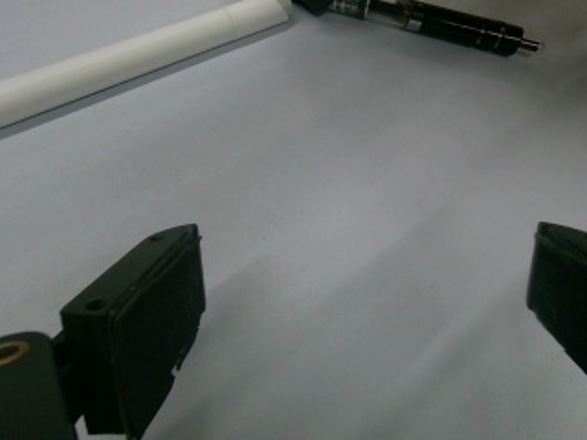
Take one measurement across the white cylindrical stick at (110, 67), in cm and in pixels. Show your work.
Actual size ~ 1.2 cm
Endpoints: (104, 48), (116, 83)
Apparent size = sqrt((116 - 104)**2 + (83 - 48)**2) = 37 px
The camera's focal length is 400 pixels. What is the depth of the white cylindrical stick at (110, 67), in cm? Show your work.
Depth = focal length * actual size / apparent size = 400 * 1.2 / 37 = 13.0 cm
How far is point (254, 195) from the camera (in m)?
0.134
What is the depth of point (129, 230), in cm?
12.4
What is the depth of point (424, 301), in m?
0.123
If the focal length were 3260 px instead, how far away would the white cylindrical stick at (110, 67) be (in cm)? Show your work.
Depth = focal length * actual size / apparent size = 3260 * 1.2 / 37 = 105.7 cm
